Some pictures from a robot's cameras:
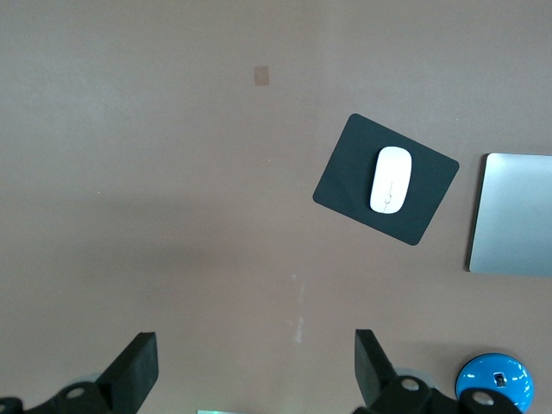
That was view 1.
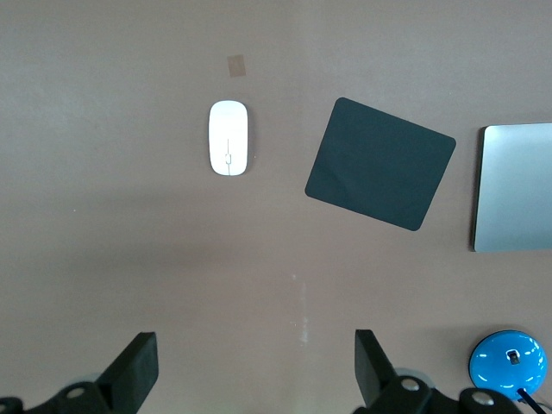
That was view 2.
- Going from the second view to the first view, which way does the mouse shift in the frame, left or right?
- right
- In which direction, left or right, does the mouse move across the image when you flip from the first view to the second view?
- left
